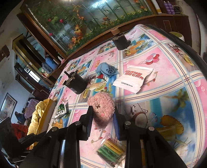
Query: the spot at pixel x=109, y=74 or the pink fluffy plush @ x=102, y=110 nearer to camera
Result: Closer: the pink fluffy plush @ x=102, y=110
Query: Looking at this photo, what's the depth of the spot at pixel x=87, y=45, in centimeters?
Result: Maybe 115.8 centimeters.
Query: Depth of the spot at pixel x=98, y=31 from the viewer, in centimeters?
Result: 103.6 centimeters or so.
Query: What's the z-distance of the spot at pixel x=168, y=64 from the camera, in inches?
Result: That's 4.9 inches.
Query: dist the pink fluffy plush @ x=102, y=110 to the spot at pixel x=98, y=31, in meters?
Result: My estimate is 1.309 meters.
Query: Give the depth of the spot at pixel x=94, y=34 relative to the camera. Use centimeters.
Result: Around 108.0 centimeters.
